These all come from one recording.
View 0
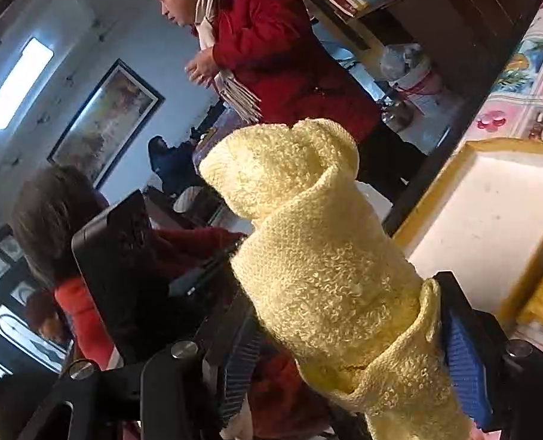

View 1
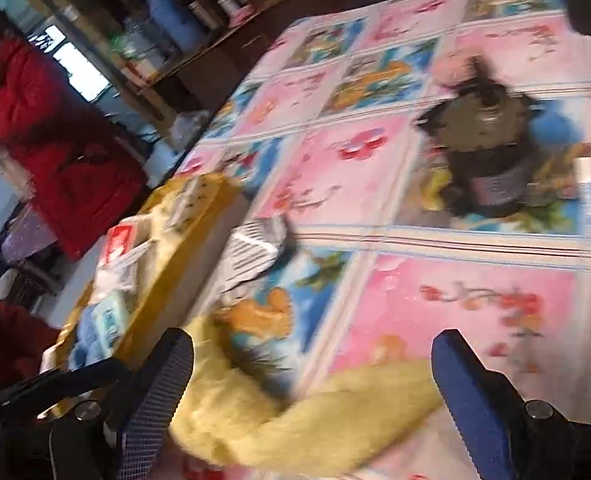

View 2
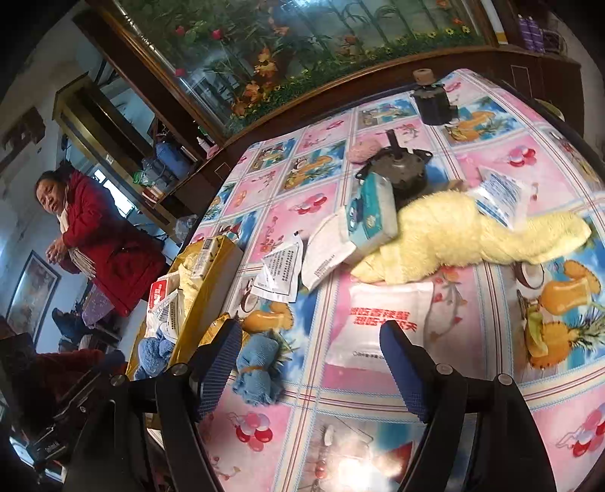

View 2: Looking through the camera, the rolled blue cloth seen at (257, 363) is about 0.2m away.
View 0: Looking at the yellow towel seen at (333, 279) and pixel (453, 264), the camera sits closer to the yellow towel seen at (333, 279).
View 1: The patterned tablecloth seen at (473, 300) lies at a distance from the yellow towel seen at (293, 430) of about 0.1m.
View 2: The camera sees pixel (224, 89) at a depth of 1.1m.
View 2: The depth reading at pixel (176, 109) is 1.2m.
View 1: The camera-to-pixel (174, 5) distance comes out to 1.5m.
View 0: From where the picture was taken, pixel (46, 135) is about 4.3m away.
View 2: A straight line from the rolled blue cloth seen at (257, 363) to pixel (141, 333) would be 0.3m long.
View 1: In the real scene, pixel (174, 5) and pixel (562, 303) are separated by 1.9m, point to point.
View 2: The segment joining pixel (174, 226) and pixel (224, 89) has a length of 1.5m.
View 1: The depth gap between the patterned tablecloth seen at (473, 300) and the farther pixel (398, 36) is 0.2m.
